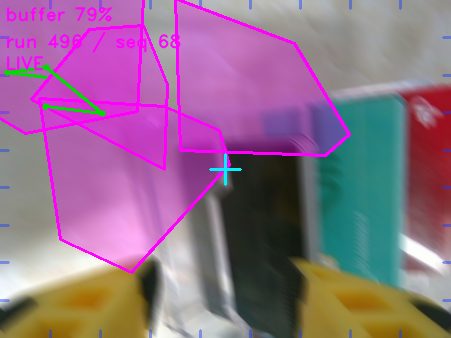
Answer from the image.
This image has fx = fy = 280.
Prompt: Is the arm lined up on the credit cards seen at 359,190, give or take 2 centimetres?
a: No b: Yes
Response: a

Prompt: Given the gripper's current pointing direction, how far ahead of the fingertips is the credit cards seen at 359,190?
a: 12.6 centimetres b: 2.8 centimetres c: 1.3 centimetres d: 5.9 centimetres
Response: b

